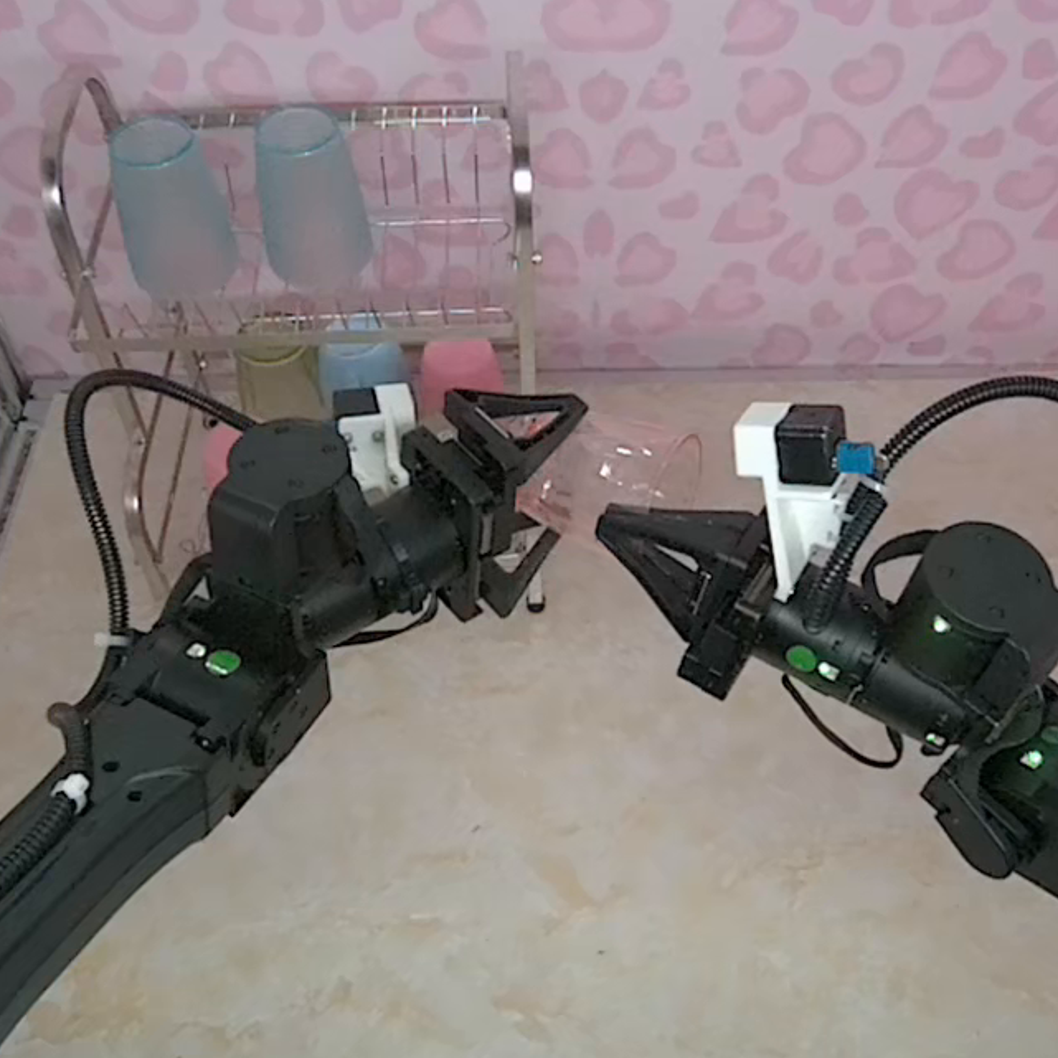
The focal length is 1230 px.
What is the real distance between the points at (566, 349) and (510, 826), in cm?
50.6
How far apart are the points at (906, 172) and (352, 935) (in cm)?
78.2
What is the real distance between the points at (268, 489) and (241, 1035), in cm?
47.2
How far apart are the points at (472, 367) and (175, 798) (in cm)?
56.5
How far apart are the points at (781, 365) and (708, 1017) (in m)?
0.651
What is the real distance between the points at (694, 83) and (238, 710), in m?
0.702
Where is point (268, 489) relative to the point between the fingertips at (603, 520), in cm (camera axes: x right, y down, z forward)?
-15.7, -1.7, -10.5
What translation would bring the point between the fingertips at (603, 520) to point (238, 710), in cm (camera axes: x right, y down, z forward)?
-16.8, 8.1, -11.4
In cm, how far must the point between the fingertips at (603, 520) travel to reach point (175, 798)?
26.1
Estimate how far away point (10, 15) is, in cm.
96.8
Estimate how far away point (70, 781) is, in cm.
49.2
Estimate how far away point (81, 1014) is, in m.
0.849
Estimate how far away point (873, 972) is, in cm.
86.2
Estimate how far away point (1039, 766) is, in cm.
56.4
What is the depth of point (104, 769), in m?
0.518
